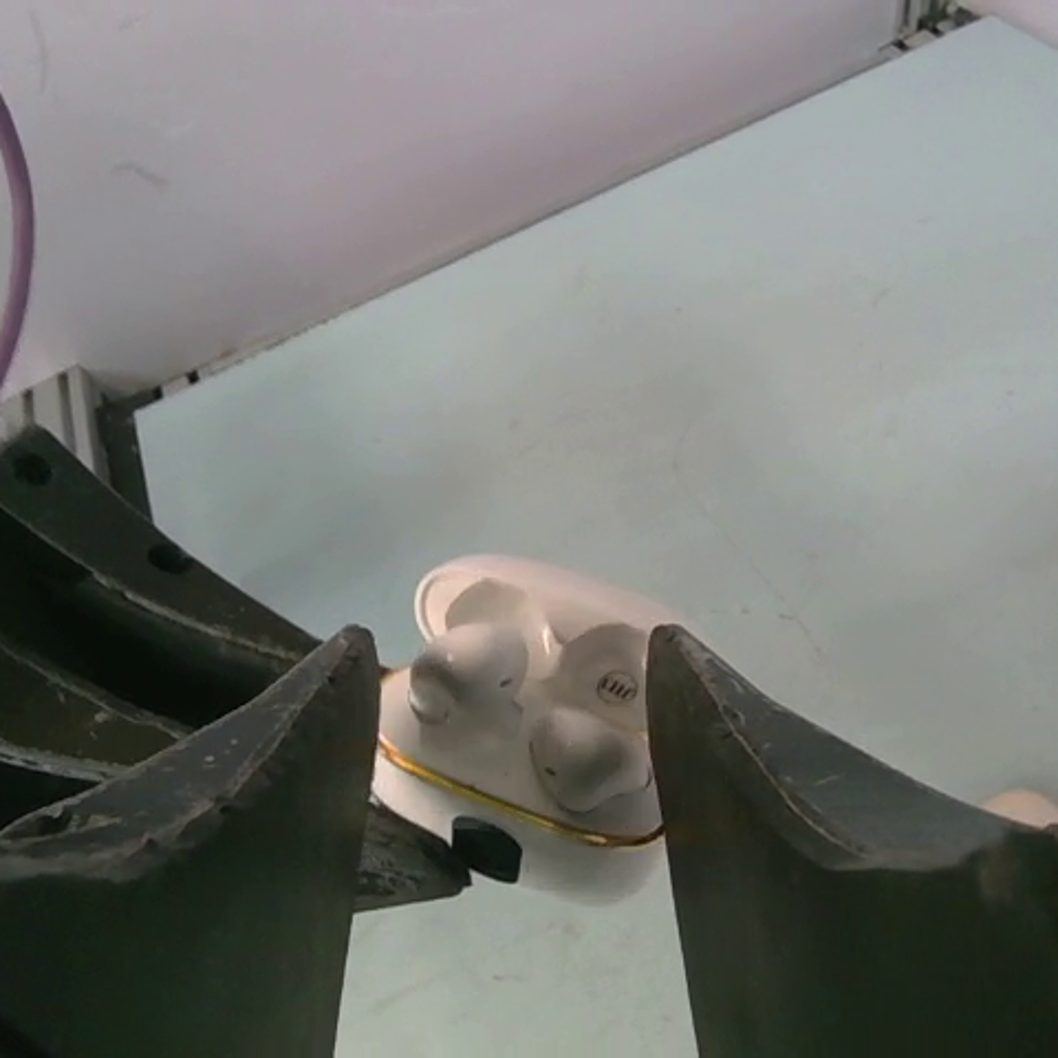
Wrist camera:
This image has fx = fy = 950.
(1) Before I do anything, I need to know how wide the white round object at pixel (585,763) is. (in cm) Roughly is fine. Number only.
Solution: 2
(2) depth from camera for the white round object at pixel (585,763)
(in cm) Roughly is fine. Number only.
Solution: 14
